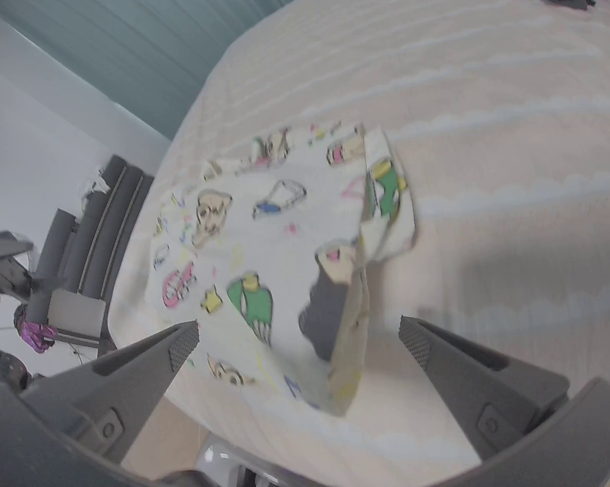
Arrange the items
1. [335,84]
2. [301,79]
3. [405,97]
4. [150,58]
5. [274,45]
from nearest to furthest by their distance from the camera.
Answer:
[405,97] < [335,84] < [301,79] < [274,45] < [150,58]

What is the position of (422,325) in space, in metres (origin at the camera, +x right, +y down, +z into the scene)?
(0.050, 0.036, 0.085)

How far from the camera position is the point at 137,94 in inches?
50.45

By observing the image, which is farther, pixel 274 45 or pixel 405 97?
pixel 274 45

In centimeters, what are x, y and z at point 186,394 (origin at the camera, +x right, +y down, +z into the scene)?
(-13.4, 18.1, 20.6)

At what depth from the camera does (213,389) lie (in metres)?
0.187

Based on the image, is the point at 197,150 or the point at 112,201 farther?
the point at 112,201

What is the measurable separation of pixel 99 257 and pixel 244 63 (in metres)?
1.749

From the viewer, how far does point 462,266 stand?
11.9 centimetres

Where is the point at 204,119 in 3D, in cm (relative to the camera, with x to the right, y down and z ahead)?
(-26.4, -32.1, 47.4)

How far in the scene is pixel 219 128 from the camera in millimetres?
386

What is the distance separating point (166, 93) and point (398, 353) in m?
2.209

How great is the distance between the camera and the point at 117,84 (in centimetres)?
112.2

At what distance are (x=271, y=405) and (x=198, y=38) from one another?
1.875m

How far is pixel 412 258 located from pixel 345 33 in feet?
1.358

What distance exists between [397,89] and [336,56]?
16.2 centimetres

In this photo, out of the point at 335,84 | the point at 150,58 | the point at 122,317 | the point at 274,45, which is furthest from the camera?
the point at 150,58

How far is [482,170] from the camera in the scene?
124 millimetres

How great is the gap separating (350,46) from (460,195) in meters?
0.306

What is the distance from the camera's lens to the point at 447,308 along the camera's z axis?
0.383 ft

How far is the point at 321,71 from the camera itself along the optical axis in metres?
0.267

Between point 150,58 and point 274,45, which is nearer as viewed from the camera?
point 274,45

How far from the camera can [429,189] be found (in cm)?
14.4
